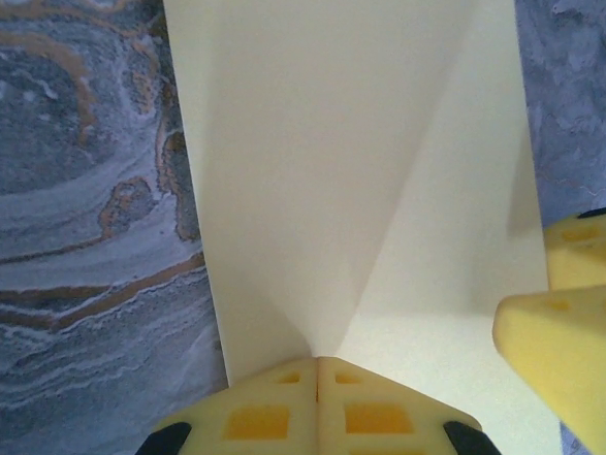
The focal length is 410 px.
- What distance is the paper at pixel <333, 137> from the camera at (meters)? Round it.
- 0.08 meters
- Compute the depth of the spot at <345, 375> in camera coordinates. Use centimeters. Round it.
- 8 centimeters
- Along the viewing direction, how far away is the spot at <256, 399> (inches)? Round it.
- 3 inches
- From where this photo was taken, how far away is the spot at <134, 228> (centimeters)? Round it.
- 7 centimeters
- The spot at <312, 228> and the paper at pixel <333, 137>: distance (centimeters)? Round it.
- 2 centimeters
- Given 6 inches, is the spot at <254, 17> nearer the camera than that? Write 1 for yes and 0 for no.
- 1
